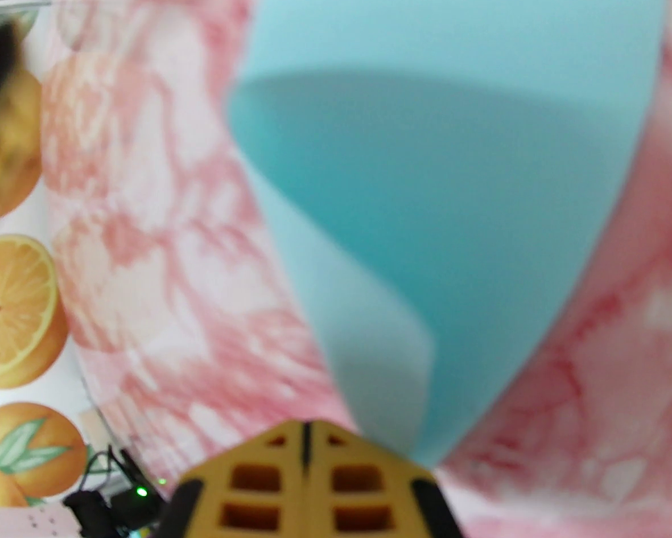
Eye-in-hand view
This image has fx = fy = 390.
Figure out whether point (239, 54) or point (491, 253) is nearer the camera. point (491, 253)
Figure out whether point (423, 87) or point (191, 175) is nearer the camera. point (423, 87)
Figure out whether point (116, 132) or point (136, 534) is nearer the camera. point (116, 132)
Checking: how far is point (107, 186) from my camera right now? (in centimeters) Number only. 19.9
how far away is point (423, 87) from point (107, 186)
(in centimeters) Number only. 20.5
